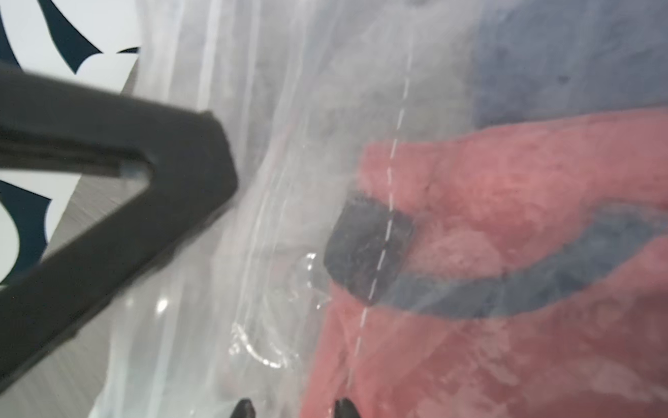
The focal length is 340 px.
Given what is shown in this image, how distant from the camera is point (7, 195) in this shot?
367 mm

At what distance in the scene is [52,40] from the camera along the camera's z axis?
375 millimetres

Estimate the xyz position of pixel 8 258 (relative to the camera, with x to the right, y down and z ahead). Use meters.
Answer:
(-0.397, 0.056, 0.381)

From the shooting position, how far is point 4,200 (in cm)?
36.6

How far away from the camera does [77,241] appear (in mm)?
49

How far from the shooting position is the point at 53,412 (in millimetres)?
266

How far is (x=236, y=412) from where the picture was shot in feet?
0.272

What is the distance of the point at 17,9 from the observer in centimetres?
34.6

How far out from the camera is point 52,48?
376 millimetres

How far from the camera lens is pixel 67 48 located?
386mm
